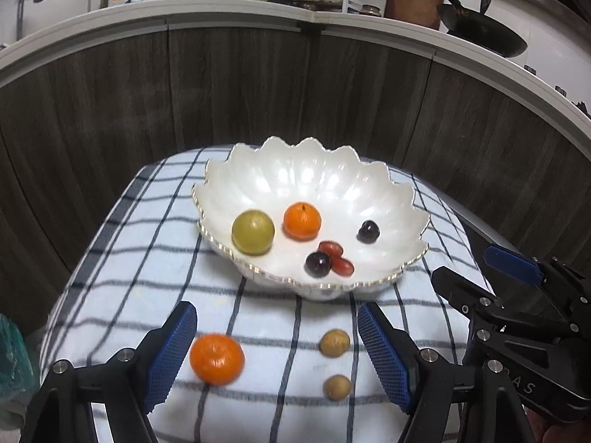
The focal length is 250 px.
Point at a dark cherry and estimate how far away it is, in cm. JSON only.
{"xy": [317, 263], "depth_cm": 26.2}
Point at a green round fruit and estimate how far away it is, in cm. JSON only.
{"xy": [254, 231], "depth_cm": 26.2}
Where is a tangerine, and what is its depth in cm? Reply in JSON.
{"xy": [217, 357], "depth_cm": 17.4}
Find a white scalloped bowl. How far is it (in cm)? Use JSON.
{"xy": [274, 176], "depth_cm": 37.8}
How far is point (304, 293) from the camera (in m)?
0.214
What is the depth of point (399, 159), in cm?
59.4
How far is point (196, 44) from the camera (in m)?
0.420
